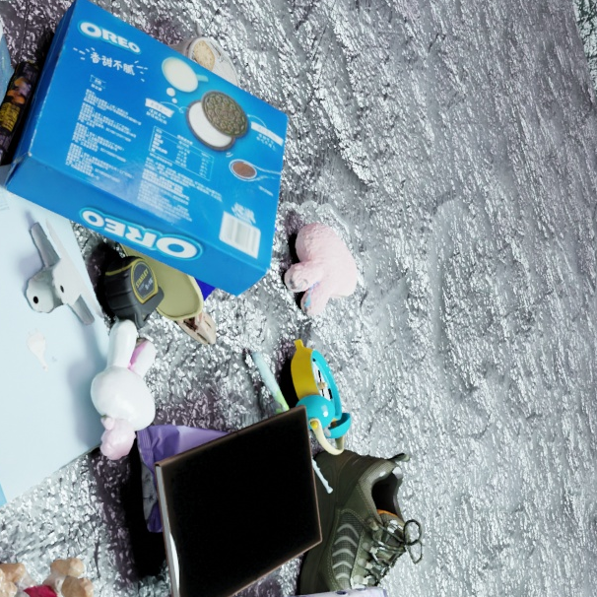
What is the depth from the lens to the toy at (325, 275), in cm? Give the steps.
Opposite edges: (302, 226), (346, 296)
Physical span across the line of sight ≈ 10.0 cm
Span in pixels = √((346 − 302)² + (296 − 226)²) = 83 px
Focal length ≈ 900 px
Distance from the camera = focal length × physical span / span in pixels = 900 × 10.0 / 83 = 108.4 cm
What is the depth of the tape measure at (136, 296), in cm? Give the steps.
Opposite edges: (138, 257), (138, 329)
Physical span across the line of sight ≈ 6.6 cm
Span in pixels = 329 − 257 = 72 px
Distance from the camera = focal length × physical span / span in pixels = 900 × 6.6 / 72 = 82.5 cm
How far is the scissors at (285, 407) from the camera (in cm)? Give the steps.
Opposite edges: (250, 348), (333, 490)
Physical span across the line of sight ≈ 17.6 cm
Span in pixels = √((333 − 250)² + (490 − 348)²) = 164 px
Distance from the camera = focal length × physical span / span in pixels = 900 × 17.6 / 164 = 96.6 cm
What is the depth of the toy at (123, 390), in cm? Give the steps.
Opposite edges: (123, 319), (121, 457)
Physical span across the line of sight ≈ 12.1 cm
Span in pixels = √((123 − 121)² + (457 − 319)²) = 138 px
Distance from the camera = focal length × physical span / span in pixels = 900 × 12.1 / 138 = 78.9 cm
